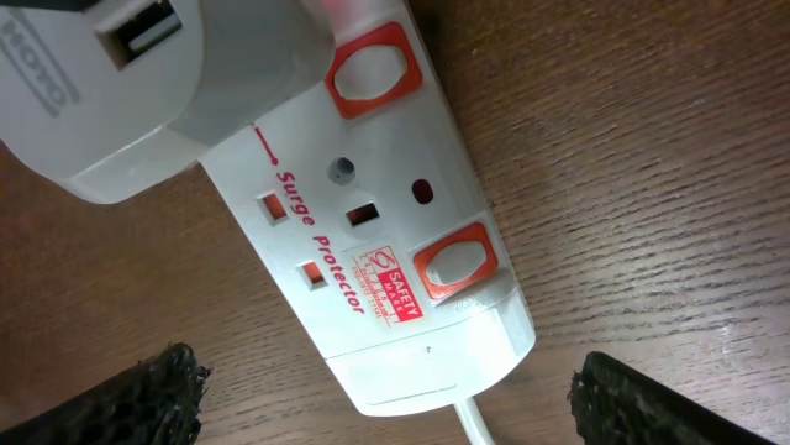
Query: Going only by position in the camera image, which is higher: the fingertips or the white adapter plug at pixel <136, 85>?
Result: The white adapter plug at pixel <136, 85> is higher in the camera image.
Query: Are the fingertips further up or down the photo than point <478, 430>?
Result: In the photo, the fingertips appear further up.
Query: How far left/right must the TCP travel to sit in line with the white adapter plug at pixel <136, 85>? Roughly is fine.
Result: Around 4 cm to the left.
